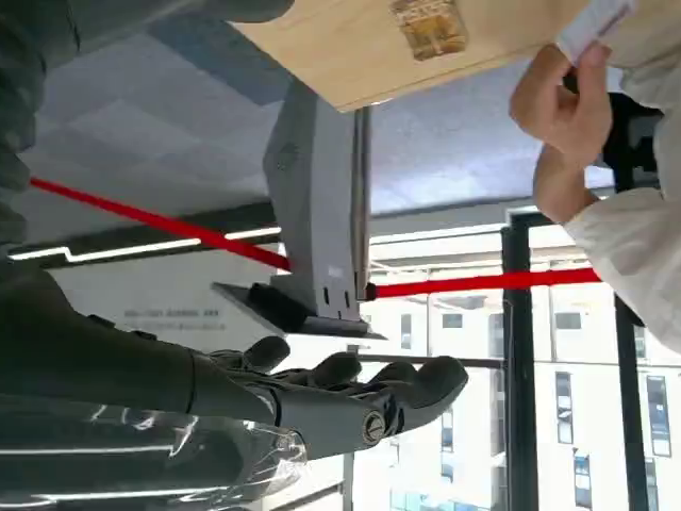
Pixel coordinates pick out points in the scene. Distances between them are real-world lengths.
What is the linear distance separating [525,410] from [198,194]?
263.2cm

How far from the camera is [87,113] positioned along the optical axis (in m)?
2.114

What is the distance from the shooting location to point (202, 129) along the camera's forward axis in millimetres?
2257

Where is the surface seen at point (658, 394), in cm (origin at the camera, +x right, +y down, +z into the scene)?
(199.0, 87.1, 286.1)

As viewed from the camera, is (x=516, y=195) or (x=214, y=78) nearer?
(x=214, y=78)

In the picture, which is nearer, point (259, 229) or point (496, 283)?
point (496, 283)

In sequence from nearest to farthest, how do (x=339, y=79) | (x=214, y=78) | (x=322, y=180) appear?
(x=339, y=79)
(x=322, y=180)
(x=214, y=78)

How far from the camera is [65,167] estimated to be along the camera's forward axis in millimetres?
2743

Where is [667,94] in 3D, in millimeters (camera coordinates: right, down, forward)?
(508, -250, 712)

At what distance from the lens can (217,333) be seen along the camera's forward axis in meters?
3.034

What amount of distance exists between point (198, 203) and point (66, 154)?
971mm

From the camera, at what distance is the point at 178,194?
3187mm

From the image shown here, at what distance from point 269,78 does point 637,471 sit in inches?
119.17

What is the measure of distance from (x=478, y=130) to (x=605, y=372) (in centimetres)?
185.1

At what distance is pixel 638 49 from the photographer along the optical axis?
703 millimetres

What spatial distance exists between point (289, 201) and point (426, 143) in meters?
1.313

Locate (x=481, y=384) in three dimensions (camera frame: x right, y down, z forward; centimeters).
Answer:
(99.3, 91.2, 323.7)

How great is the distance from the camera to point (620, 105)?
0.921 metres

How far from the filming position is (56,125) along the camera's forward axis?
7.345ft

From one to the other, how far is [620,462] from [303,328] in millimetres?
2734

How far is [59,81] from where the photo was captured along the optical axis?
1.868 metres

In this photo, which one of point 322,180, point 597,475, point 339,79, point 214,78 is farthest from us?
point 597,475

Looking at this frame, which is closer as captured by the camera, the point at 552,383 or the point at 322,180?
the point at 322,180
